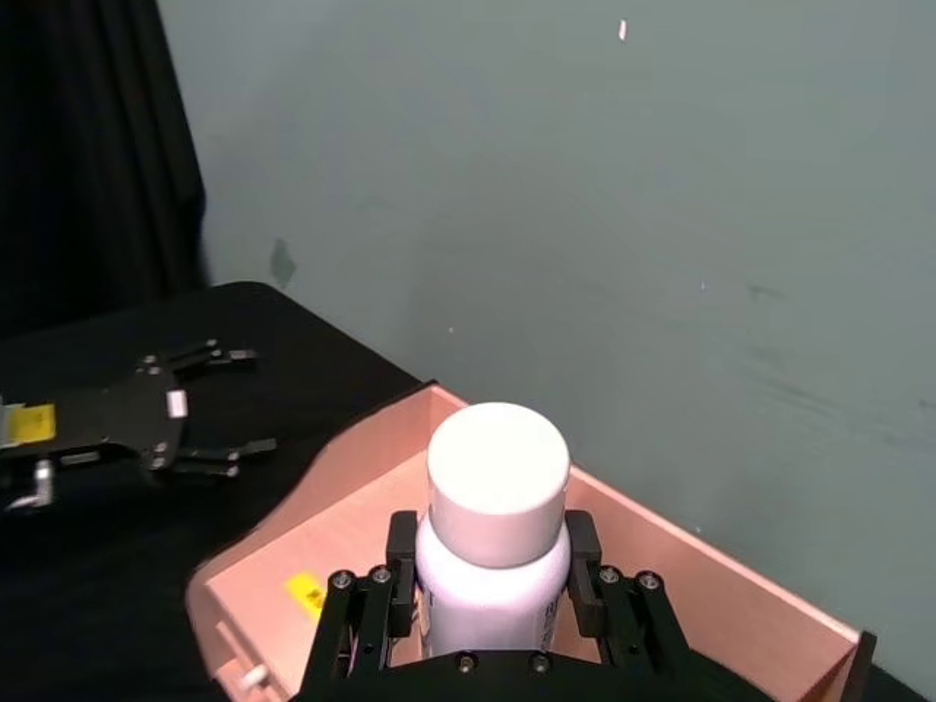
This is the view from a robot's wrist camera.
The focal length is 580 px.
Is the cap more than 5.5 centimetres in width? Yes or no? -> no
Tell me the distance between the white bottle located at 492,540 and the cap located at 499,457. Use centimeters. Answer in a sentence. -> Going straight from the white bottle located at 492,540 to the cap located at 499,457 covers 1.9 centimetres.
